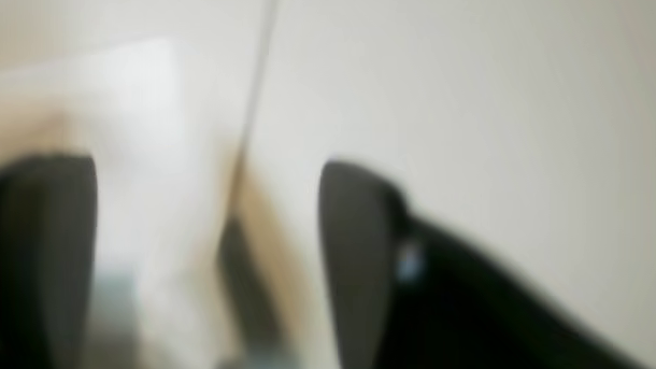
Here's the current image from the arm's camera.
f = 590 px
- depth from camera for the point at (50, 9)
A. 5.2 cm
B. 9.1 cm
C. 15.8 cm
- C
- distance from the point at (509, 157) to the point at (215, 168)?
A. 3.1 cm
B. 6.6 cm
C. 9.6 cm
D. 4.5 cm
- C
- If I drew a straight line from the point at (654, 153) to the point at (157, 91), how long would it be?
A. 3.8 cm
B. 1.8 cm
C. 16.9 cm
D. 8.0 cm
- C
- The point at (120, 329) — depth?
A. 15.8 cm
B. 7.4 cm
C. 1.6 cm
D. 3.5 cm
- A
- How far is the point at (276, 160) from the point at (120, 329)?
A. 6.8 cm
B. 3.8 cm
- A
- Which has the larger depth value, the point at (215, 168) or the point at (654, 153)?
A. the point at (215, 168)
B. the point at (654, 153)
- B
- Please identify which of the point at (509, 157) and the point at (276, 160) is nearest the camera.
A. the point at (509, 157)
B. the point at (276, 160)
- B
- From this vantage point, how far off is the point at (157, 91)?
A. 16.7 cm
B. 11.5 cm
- A
